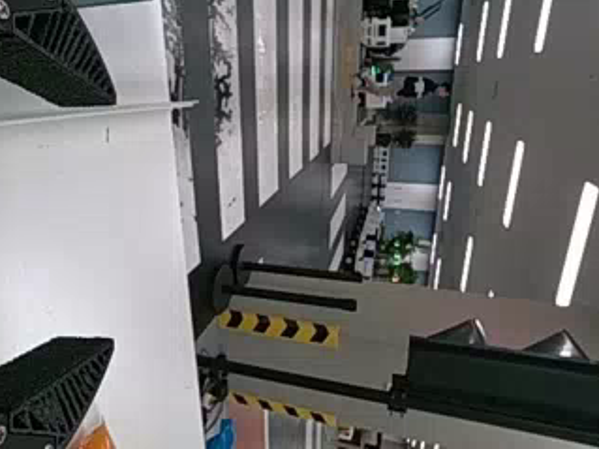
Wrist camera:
The surface at 365,235 is at a depth of 1030 cm.
The camera sees the surface at 370,81 at a depth of 848 cm.
Between the surface at 511,124 and the surface at 537,410, the one more in the foreground is the surface at 537,410.
The surface at 269,19 lies at a distance from the surface at 363,111 of about 638 cm.
The surface at 357,158 has a depth from the camera of 664 cm.
From the look of it, the surface at 363,111 is 922 cm from the camera.
The depth of the surface at 269,19 is 313 cm.
The distance separating the surface at 357,158 and the surface at 370,81 is roughly 268 cm.
